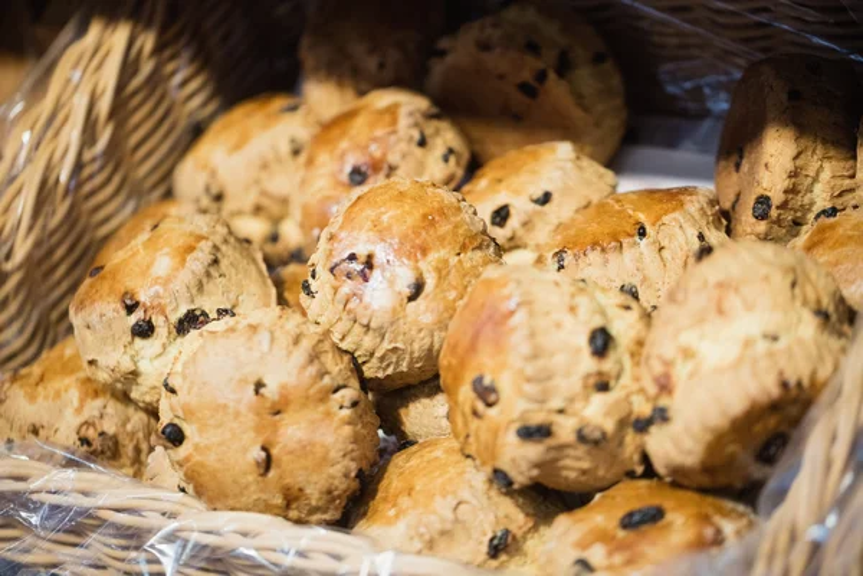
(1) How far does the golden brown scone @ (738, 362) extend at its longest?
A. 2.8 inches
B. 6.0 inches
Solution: A.
